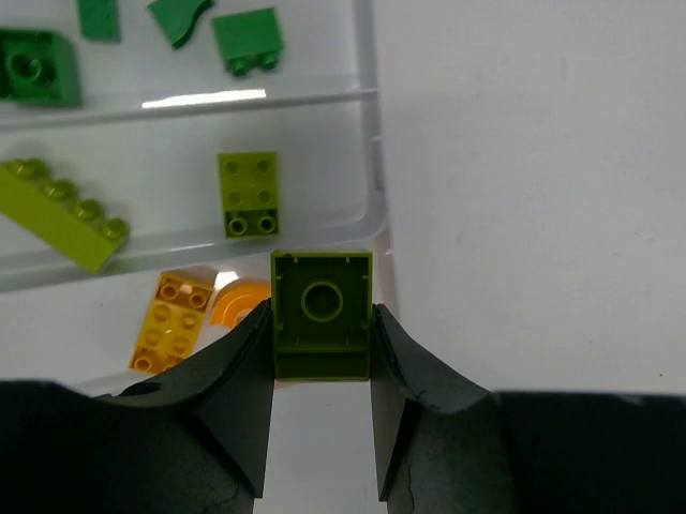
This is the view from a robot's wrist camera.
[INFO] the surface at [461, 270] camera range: 30.6 cm
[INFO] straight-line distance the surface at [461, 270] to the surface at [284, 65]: 18.2 cm
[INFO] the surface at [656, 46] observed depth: 29.2 cm
